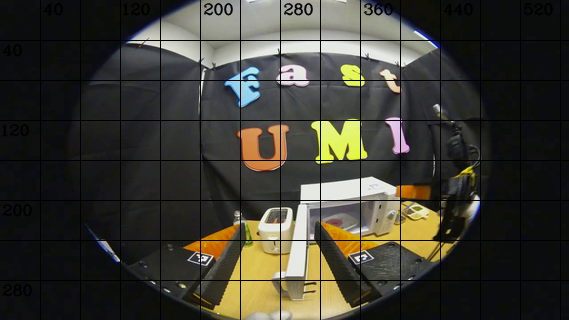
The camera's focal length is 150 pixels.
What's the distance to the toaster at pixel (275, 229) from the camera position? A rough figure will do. 42 centimeters, roughly.
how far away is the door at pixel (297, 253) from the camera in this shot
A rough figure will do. The door at pixel (297, 253) sits about 20 centimeters away.
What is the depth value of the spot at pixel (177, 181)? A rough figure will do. Approximately 59 centimeters.
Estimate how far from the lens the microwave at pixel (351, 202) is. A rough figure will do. It's about 42 centimeters away.
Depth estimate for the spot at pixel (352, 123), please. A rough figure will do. The depth is 78 centimeters.
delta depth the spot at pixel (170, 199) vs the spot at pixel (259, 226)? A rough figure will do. Roughly 9 centimeters.
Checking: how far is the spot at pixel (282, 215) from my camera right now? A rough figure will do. The camera is 52 centimeters from the spot at pixel (282, 215).
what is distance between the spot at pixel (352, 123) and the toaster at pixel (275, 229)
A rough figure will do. Approximately 78 centimeters.
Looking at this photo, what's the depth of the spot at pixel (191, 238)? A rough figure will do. Roughly 58 centimeters from the viewpoint.
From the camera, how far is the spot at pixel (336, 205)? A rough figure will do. 43 centimeters or so.
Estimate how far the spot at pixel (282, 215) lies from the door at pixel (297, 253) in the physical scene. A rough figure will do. About 32 centimeters.
